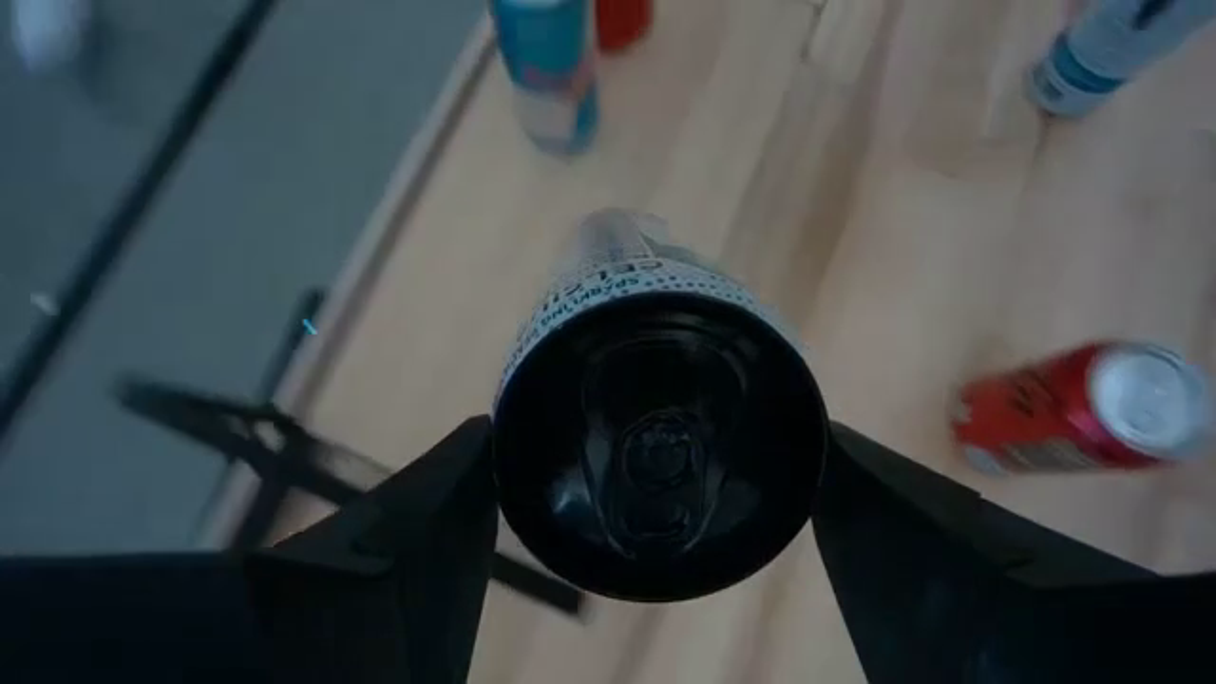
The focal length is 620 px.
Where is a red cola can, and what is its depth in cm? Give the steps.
Position in the image: (1104, 407)
Endpoints: (1079, 349), (1083, 468)
Span in pixels = √((1083 - 1079)² + (468 - 349)²) = 119 px
Actual span ≈ 6.0 cm
Distance from the camera = focal length · actual span / span in pixels = 620 · 6.0 / 119 = 31.3 cm
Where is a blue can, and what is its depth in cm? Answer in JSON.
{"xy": [534, 38], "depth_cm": 29.6}
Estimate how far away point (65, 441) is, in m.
1.257
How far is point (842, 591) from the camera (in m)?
0.092
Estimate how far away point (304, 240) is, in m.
1.349
